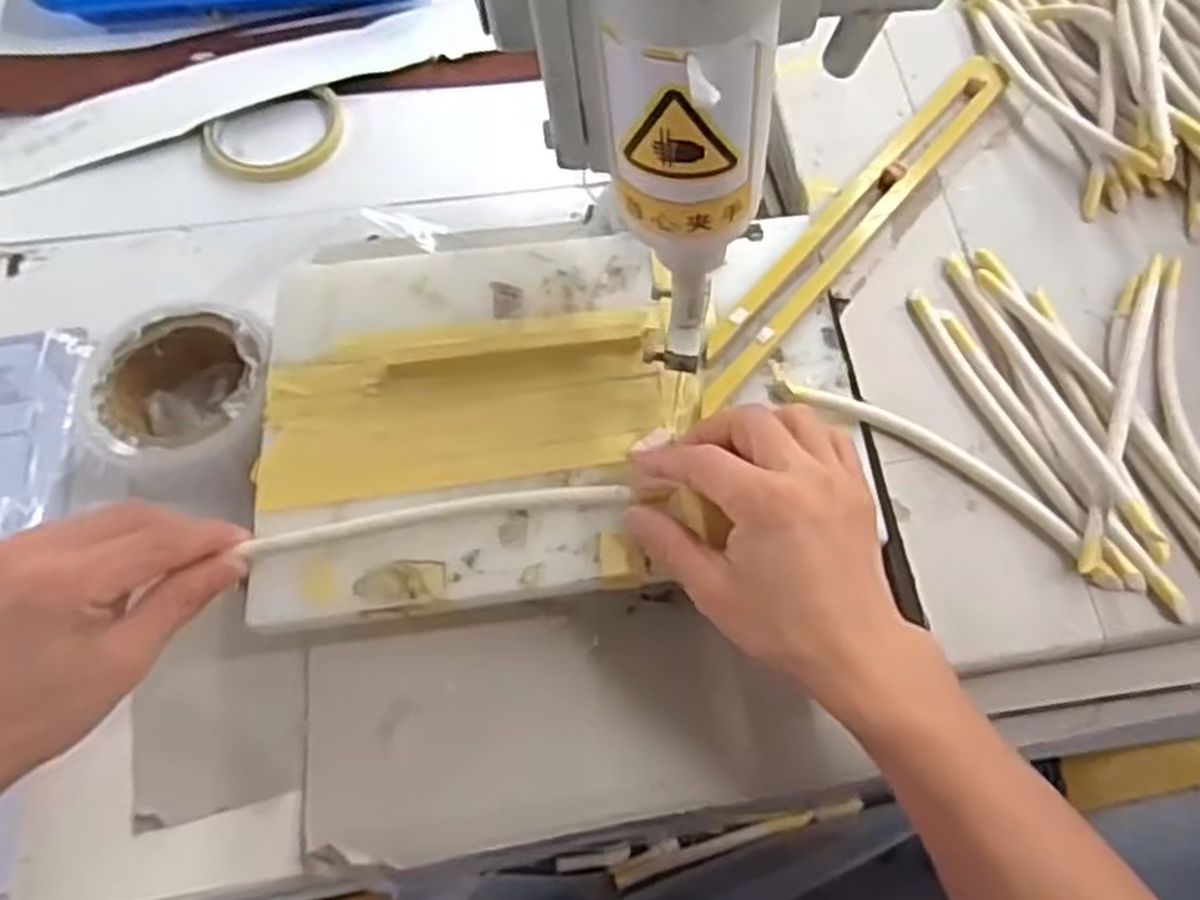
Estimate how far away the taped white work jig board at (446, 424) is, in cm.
46.8
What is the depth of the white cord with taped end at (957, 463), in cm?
45.3
